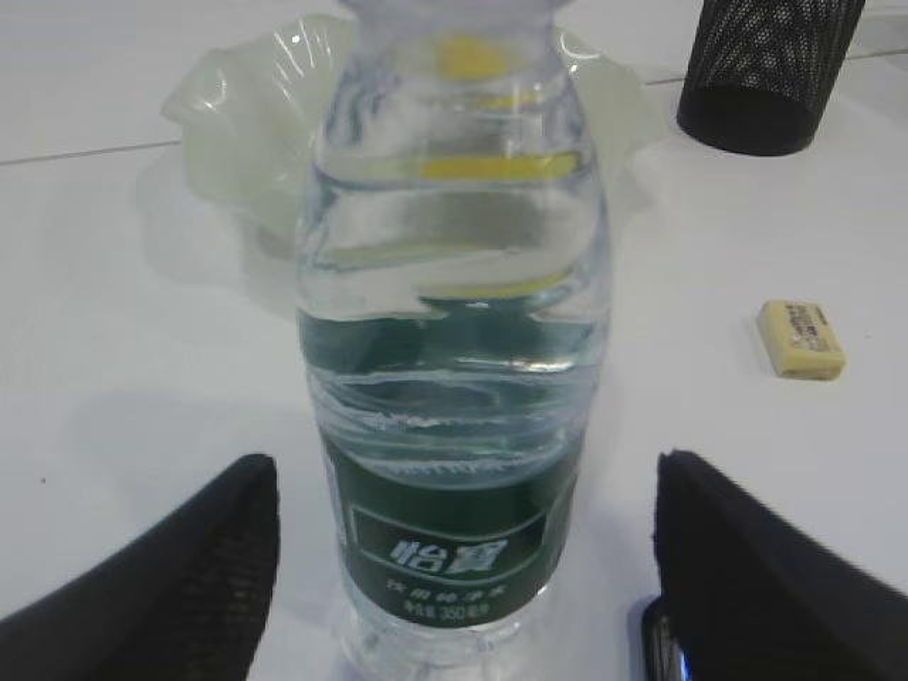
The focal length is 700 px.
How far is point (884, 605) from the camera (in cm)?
7.4
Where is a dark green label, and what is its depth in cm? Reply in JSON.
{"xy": [449, 559], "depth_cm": 14.1}
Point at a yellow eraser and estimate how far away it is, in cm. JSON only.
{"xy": [799, 336], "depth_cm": 26.4}
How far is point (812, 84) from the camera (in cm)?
37.2
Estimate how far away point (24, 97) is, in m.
0.437
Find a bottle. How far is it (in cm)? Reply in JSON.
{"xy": [451, 244], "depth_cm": 29.0}
